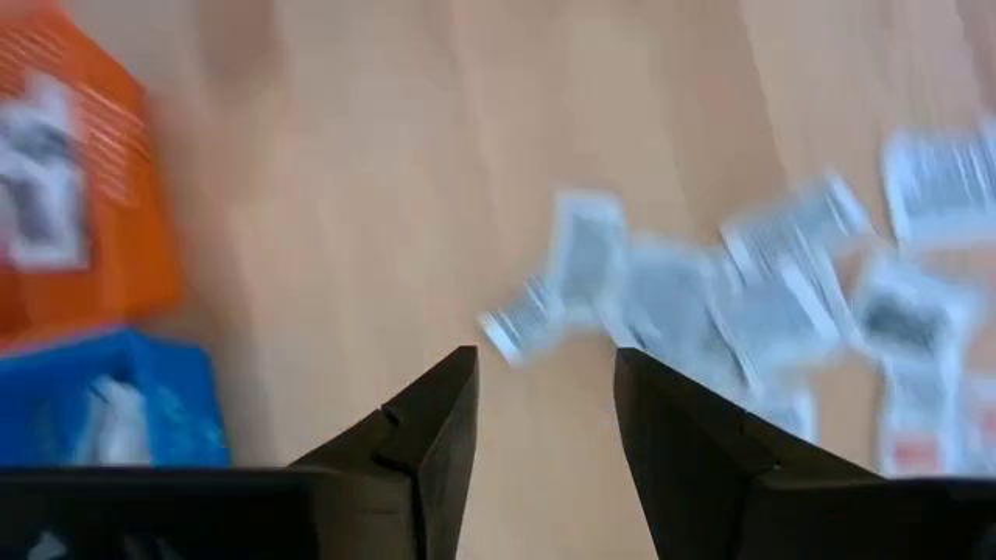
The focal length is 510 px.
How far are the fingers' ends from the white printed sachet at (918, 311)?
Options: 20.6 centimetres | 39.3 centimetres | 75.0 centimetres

20.6 centimetres

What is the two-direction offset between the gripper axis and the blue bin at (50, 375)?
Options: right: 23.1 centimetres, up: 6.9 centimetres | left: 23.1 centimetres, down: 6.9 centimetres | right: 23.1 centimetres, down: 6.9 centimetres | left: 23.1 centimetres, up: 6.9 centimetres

left: 23.1 centimetres, down: 6.9 centimetres

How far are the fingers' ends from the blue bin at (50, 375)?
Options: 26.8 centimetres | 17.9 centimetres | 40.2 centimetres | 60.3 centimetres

26.8 centimetres

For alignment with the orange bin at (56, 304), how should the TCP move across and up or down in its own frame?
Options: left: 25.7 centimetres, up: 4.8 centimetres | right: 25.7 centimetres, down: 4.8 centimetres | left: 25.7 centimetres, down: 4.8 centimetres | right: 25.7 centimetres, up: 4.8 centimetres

left: 25.7 centimetres, down: 4.8 centimetres

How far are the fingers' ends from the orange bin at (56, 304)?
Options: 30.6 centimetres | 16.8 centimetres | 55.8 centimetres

30.6 centimetres

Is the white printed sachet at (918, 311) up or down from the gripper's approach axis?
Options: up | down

down

